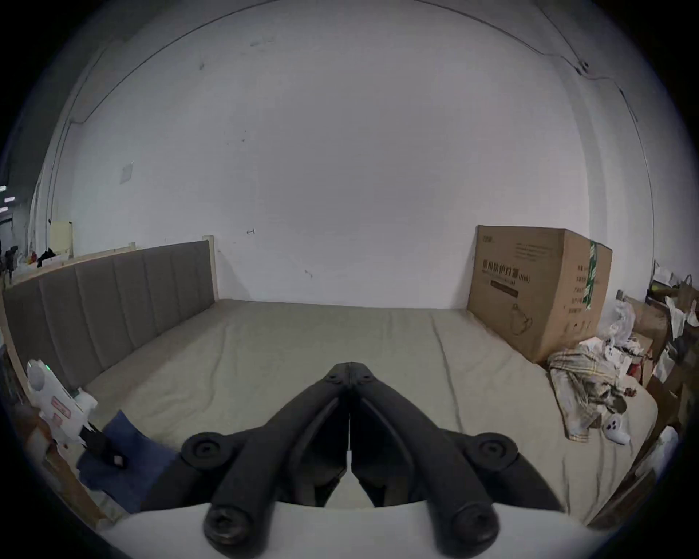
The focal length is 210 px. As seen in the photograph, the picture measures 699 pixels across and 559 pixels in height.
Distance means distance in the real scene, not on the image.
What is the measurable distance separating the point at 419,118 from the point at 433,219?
23.00 inches

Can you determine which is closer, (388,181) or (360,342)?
(360,342)

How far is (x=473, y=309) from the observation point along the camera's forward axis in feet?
3.38

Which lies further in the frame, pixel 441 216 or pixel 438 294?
pixel 438 294

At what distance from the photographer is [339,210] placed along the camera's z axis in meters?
1.00

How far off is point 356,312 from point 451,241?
64.0 centimetres

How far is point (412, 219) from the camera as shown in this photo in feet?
3.30

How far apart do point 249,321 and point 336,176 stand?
2.658ft

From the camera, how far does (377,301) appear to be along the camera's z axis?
3.619 feet

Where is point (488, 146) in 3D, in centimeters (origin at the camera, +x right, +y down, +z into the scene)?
(82.4, -78.9, 87.0)

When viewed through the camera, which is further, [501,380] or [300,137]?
[300,137]

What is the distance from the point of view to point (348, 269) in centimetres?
106.8

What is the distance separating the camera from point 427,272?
1068 mm

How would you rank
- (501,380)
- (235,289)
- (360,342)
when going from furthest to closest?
(235,289)
(360,342)
(501,380)

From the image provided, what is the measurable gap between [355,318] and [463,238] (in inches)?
29.03

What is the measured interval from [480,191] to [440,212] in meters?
0.30

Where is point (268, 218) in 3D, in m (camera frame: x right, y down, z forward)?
(-0.426, -0.322, 1.009)

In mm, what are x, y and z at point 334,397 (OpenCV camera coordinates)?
(-6, 45, 72)

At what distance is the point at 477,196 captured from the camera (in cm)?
95.9

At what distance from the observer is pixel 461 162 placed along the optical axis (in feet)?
3.01

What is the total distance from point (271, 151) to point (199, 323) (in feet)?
3.07

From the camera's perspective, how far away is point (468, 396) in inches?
17.01

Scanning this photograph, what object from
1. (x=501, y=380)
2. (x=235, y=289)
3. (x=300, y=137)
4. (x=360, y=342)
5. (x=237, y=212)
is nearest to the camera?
(x=501, y=380)
